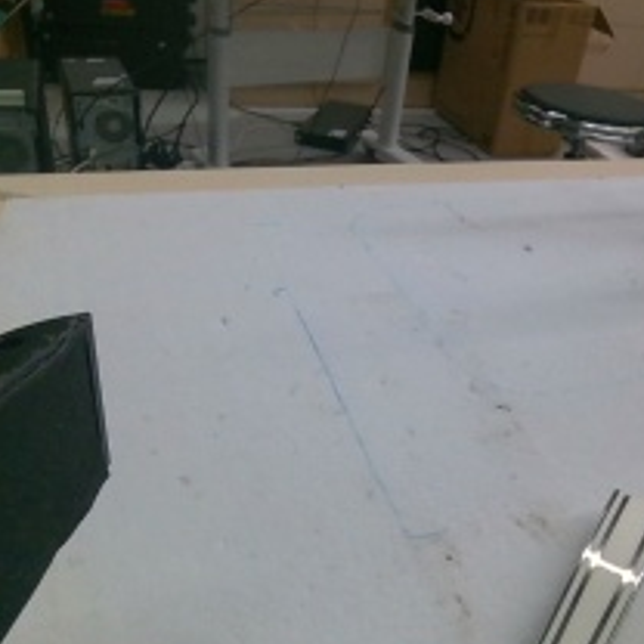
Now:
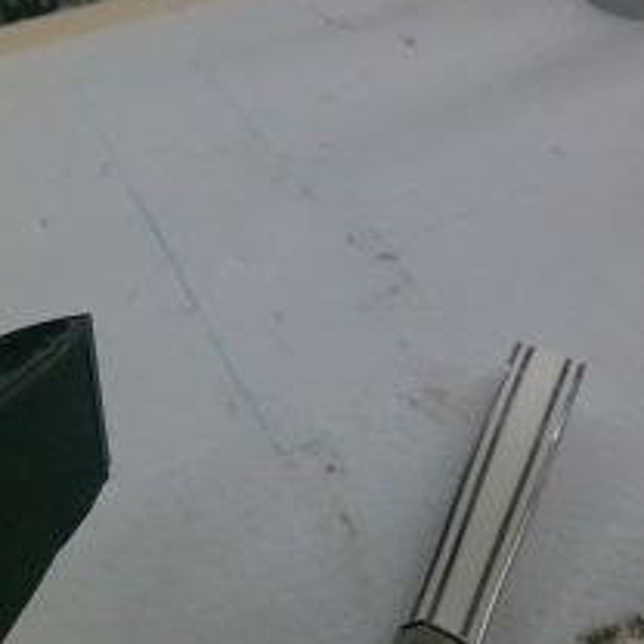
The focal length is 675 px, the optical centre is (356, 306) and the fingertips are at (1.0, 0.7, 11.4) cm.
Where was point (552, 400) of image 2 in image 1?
[643, 542]
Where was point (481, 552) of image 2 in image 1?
out of view
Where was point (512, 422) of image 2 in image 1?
[609, 552]
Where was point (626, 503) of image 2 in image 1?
out of view
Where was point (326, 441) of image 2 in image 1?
[446, 536]
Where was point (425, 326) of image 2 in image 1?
[532, 467]
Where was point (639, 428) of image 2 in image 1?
out of view
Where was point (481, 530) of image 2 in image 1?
[578, 631]
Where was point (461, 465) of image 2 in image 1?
[560, 580]
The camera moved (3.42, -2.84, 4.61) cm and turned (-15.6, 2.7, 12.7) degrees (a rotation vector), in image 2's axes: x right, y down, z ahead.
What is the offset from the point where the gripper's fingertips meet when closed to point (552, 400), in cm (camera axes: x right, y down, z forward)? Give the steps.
Match in image 1: (643, 542)
Lens distortion: small
Without the rotation = (643, 542) rotated by (15.6, -2.7, -12.7) degrees = (617, 288)
Parallax in y = 288 - 400 = -112 px
Pixels from centre = 288 - 306 = -18 px
Depth = (focal length * move down - pixels from centre * move ahead) / parallax = (675 * (-2.84) - (-18) * 4.61) / (-112) = (-1917 - (-82.98)) / (-112) = -1834.02 / (-112) = 16.4 cm
Right of the camera = (x - centre x) * depth / focal length = (552 - 356) * 16.4 / 675 = 4.8 cm
Down from the camera = (y - centre y) * depth / focal length = (400 - 306) * 16.4 / 675 = 2.3 cm
From the fingertips = (right, down, depth) - fingertips = (4.8, 2.3, 16.4) - (1.0, 0.7, 11.4) = (3.8, 1.6, 5.0) cm
Between the fingers? no
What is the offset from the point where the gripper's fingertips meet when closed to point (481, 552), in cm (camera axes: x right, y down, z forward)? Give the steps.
Match in image 1: out of view, so can't triangulate
Depth by eye ~ 14.1 cm
Right of the camera = (x - centre x) * depth / focal length = (481 - 356) * 14.1 / 675 = 2.6 cm
Down from the camera = (y - centre y) * depth / focal length = (552 - 306) * 14.1 / 675 = 5.1 cm
From the fingertips = (right, down, depth) - fingertips = (2.6, 5.1, 14.1) - (1.0, 0.7, 11.4) = (1.6, 4.4, 2.7) cm
Between the fingers? no
